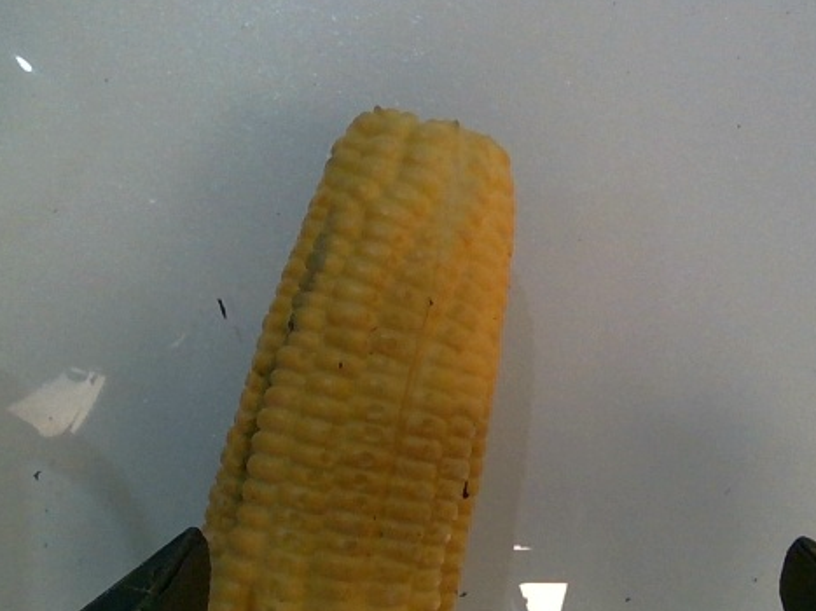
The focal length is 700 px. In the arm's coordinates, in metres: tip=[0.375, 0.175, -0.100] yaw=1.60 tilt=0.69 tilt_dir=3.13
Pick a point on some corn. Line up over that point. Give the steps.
Corn: at (359, 482)
Where the gripper would land: (474, 551)
Error right in the picture ≈ -0.021 m
Error up in the picture ≈ 0.011 m
Picture right, in the arm's axes = (cos(yaw), sin(yaw)) = (cos(1.60), sin(1.60)) = (-0.029, 1.000)
Picture up, in the arm's axes = (-sin(yaw), cos(yaw)) = (-1.000, -0.029)
Move = error right × picture right + error up × picture up = -0.021 × (-0.029, 1.000) + 0.011 × (-1.000, -0.029) = (-0.010, -0.021) m
Goal = tip + move = (0.375, 0.175) + (-0.010, -0.021) = (0.365, 0.154) m
Distance to move = √((-0.010)² + (-0.021)²) = 0.023 m
Lined up before moving (within 0.02 m)? 0.023 ≥ 0.02, so no
